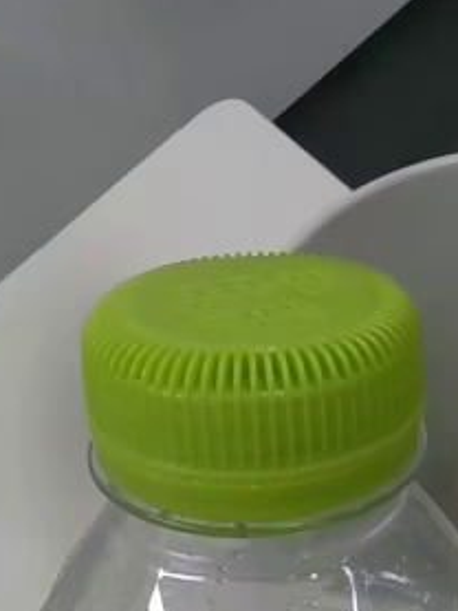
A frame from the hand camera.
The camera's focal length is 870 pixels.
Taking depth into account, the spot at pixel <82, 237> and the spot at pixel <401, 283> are 501 millimetres apart.
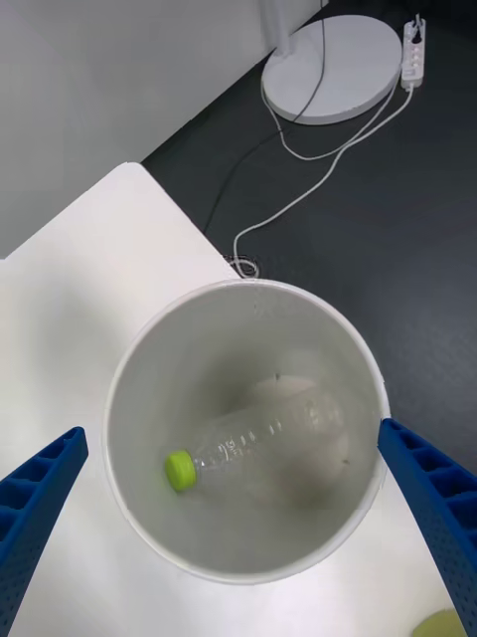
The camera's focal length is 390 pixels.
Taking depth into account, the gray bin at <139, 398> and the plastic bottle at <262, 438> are 124 millimetres apart.
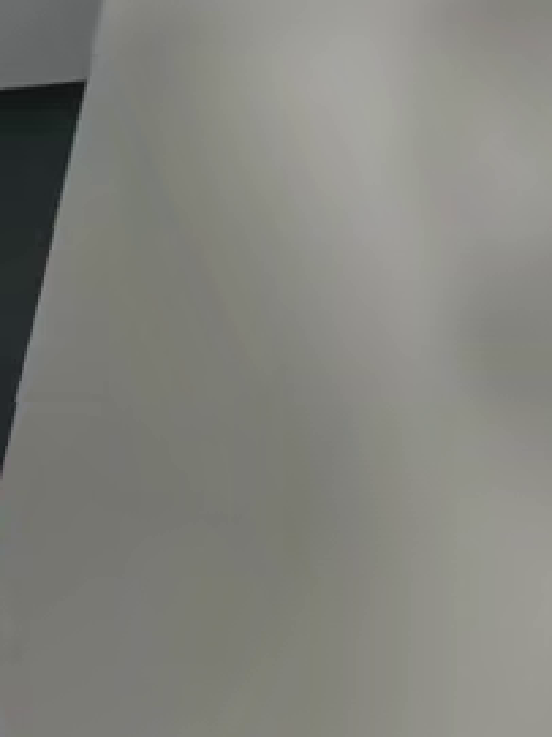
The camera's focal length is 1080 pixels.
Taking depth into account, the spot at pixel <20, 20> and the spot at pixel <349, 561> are 1688 millimetres apart.
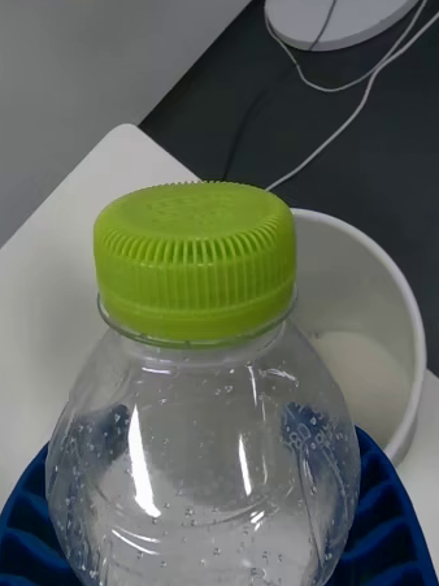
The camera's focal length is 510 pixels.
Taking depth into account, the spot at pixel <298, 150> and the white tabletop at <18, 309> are 1052 millimetres apart.
